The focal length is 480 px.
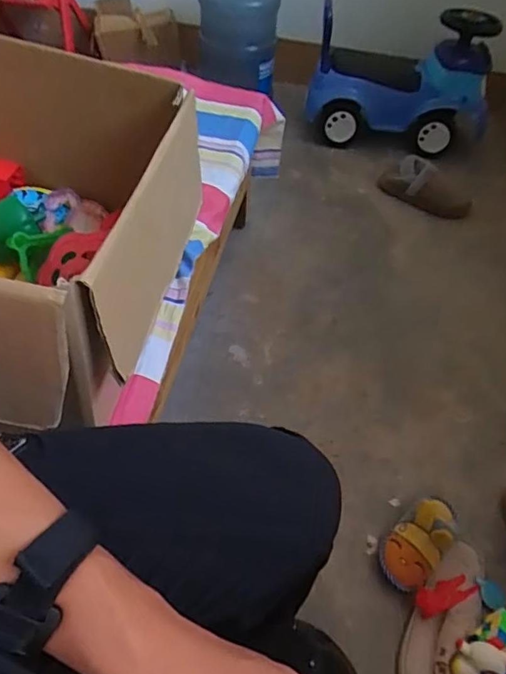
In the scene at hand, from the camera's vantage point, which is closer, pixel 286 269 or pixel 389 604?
pixel 389 604

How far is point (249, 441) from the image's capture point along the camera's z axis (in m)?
0.350

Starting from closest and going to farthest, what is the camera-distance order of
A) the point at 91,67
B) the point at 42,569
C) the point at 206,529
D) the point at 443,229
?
the point at 42,569
the point at 206,529
the point at 91,67
the point at 443,229

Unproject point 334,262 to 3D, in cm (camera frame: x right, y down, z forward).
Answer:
(20.7, -18.8, 122.8)

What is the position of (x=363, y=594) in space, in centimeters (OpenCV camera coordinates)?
(17.0, 39.8, 73.2)

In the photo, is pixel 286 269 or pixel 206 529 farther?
pixel 286 269

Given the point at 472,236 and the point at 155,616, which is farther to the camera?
the point at 472,236

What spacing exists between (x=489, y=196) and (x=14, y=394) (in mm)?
1456

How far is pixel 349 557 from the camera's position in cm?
76.7

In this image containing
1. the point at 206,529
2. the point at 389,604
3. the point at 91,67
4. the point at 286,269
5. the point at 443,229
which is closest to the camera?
the point at 206,529

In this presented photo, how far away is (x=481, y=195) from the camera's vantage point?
56.36 inches

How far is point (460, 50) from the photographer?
1.359 m

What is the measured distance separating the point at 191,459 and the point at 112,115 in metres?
0.439

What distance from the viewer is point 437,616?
68.6 centimetres

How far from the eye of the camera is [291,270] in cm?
119.5

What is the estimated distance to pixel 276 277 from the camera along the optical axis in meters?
1.189

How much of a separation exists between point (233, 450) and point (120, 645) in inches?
5.63

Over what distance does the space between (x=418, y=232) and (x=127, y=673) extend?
52.10 inches

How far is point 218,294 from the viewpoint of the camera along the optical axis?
1.135m

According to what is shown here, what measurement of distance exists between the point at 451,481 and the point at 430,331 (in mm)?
375

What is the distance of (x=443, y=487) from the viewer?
856mm

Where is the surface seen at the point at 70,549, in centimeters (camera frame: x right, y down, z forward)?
(-9.3, 10.9, 24.5)

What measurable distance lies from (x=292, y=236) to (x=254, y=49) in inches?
23.81
